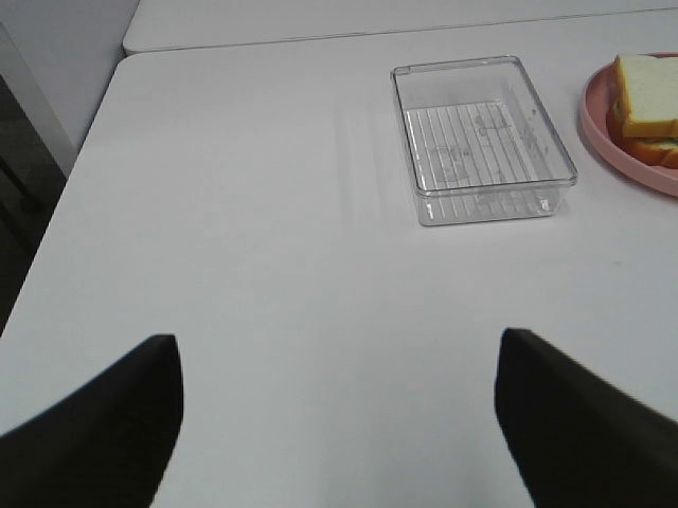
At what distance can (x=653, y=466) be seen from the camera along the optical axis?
6.7 cm

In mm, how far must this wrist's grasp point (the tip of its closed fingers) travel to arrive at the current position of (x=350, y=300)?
304

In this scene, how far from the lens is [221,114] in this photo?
1.964ft

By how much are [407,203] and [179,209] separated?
218 mm

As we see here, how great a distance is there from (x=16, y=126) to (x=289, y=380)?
211.6cm

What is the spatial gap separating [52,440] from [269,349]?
32.8 centimetres

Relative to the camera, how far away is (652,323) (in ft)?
1.293

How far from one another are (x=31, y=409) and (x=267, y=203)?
9.81 inches

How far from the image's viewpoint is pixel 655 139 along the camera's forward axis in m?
0.489

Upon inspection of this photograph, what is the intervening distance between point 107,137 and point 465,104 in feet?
1.308

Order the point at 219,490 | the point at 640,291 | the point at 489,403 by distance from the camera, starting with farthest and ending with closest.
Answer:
the point at 640,291, the point at 489,403, the point at 219,490

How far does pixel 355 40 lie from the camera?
2.253ft

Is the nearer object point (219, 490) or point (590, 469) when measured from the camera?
point (590, 469)

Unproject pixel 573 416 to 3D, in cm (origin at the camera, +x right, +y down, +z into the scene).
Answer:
(3.9, 3.1, 8.8)

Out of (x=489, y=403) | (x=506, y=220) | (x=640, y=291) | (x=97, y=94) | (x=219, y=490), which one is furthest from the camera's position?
(x=97, y=94)

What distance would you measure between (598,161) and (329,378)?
0.339 meters

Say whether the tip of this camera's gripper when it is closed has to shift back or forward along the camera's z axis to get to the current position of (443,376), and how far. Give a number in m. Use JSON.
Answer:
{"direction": "forward", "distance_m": 0.255}

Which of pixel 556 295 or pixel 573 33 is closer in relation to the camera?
pixel 556 295

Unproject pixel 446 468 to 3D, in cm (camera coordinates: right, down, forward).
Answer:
(6.9, 15.1, 33.5)

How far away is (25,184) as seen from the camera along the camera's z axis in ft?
5.969

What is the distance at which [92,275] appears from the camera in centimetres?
45.7

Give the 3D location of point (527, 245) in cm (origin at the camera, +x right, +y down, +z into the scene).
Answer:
(16.3, 1.2, 45.1)

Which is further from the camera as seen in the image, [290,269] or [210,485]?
[290,269]

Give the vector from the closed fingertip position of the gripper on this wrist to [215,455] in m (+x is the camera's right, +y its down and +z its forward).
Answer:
(-0.080, 0.117, 0.228)

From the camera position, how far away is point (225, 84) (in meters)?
0.638

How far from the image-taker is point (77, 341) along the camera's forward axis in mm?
413

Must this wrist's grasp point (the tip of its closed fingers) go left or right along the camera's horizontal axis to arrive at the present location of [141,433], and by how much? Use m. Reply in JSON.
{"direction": "left", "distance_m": 0.036}
